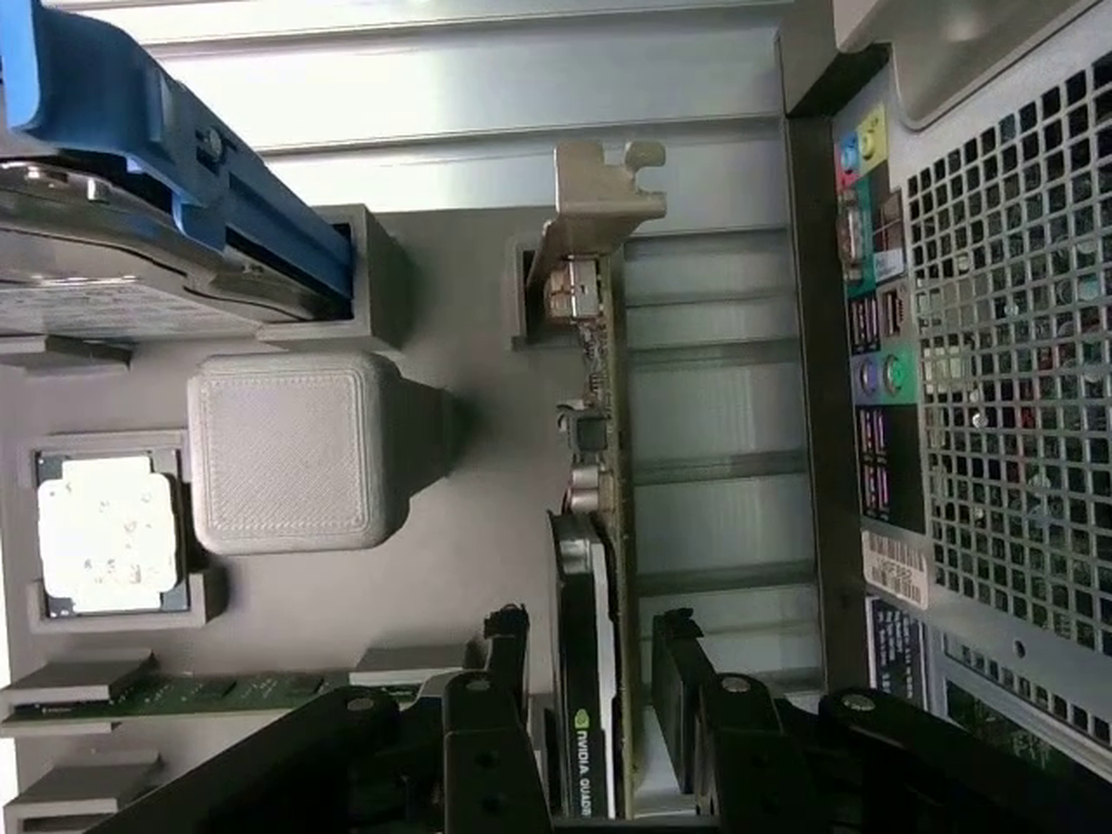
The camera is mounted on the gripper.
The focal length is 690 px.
**Question:** To pick up the cpu, how wide is it across (centimetres)? Tell me briefly.
**Answer:** I'd put it at 4.5 cm.

**Question:** Is the green memory stick farther from the camera than the blue caddy, or is it the other way around? Tell me briefly.
**Answer:** The green memory stick is further.

**Question:** what is distance of the open computer case to the camera
In centimetres, please. Tell me briefly.
**Answer:** I'd say 15.0 cm.

**Question:** distance the cpu at (106, 541) and the green memory stick at (193, 692)
In centimetres, please. Tell me briefly.
**Answer:** They're about 5.6 cm apart.

